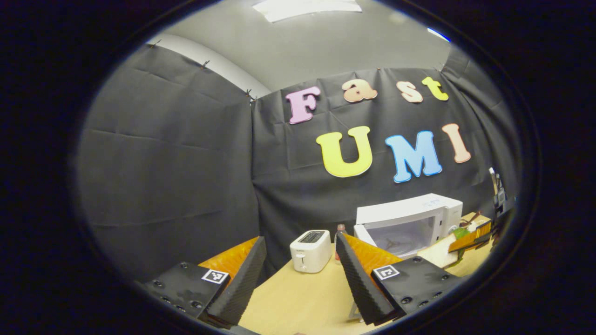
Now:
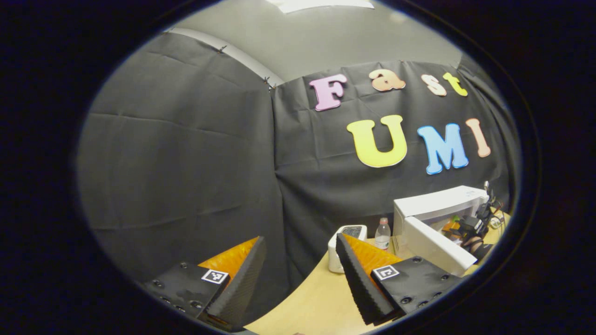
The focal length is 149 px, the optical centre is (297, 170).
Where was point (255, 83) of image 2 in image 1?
[236, 97]
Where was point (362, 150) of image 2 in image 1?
[329, 161]
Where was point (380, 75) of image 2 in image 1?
[352, 86]
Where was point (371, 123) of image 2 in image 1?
[339, 135]
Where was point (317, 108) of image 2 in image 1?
[291, 121]
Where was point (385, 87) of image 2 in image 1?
[356, 98]
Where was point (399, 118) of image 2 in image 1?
[367, 129]
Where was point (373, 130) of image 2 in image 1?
[340, 142]
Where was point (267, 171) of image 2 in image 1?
[245, 180]
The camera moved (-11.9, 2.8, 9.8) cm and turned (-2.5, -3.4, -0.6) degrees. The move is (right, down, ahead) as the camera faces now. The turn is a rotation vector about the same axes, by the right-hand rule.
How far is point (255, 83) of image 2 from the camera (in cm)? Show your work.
Same point in image 1: (236, 97)
Lens distortion: too large to triangulate
Depth: about 96.7 cm
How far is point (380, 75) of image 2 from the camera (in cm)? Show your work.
Same point in image 1: (352, 86)
Lens distortion: too large to triangulate
Depth: about 77.4 cm
